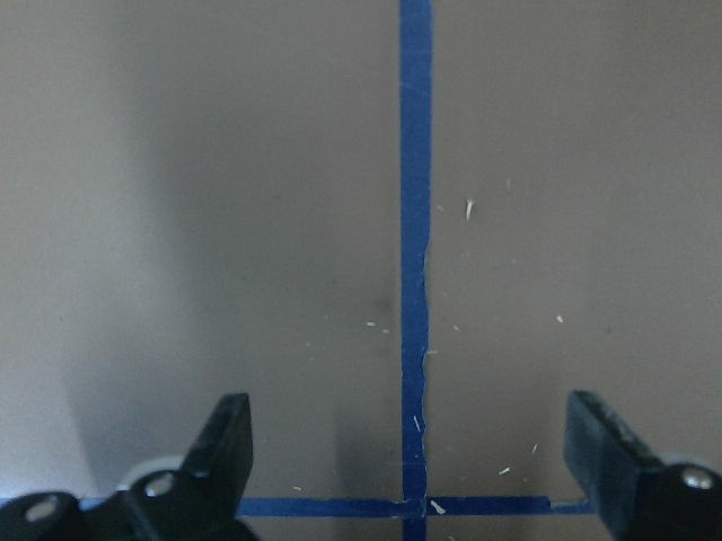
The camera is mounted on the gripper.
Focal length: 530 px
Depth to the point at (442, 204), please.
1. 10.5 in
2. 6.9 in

2

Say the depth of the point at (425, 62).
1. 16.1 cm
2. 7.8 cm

1

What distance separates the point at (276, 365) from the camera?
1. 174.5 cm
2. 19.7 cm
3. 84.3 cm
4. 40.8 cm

2

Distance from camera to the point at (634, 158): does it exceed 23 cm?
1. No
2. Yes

1

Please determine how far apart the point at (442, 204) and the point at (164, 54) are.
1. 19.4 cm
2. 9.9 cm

2

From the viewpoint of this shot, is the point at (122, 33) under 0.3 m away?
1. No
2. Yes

2

